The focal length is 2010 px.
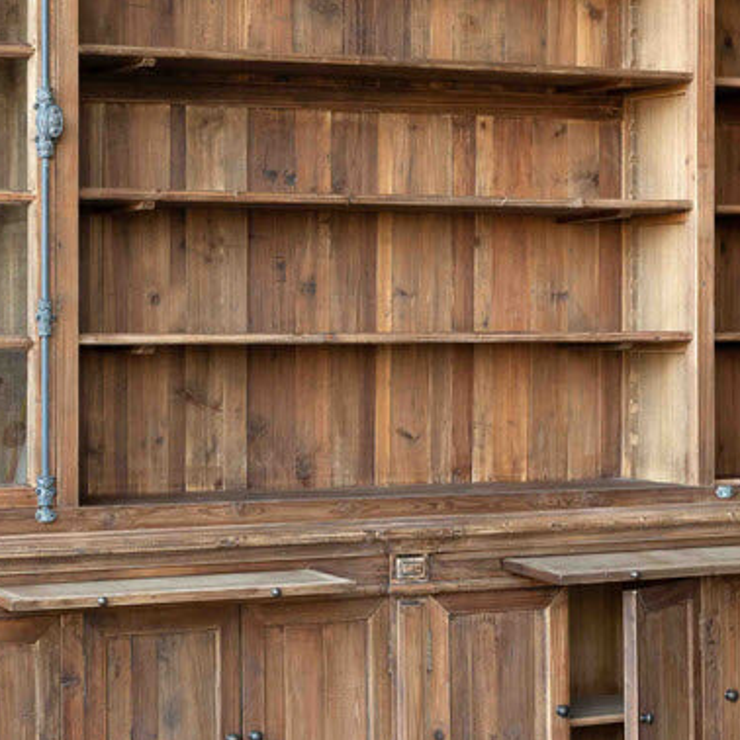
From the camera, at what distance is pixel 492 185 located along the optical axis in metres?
5.33

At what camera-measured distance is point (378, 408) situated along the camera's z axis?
5252 millimetres

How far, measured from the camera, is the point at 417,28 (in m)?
5.24

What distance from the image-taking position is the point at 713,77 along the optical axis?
17.0 ft

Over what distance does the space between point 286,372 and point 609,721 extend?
1.20 m

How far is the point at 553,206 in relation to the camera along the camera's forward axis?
16.7 ft

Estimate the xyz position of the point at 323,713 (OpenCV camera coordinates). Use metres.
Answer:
(-0.11, 0.81, 4.79)

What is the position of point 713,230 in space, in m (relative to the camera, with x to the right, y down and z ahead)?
(0.89, -0.36, 5.18)

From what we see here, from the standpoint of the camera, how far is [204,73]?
501 centimetres

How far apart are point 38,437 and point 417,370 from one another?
3.74 feet

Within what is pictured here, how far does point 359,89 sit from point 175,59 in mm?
621

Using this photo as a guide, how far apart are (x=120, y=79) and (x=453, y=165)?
3.04ft

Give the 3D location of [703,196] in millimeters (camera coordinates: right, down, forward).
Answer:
(862, -447, 5157)

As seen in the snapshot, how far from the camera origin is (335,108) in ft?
17.0

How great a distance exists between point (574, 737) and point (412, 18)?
1.96 metres

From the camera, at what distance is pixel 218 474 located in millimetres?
5085

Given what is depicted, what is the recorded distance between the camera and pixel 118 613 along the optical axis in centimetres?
459

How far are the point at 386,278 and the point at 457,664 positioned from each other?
103cm
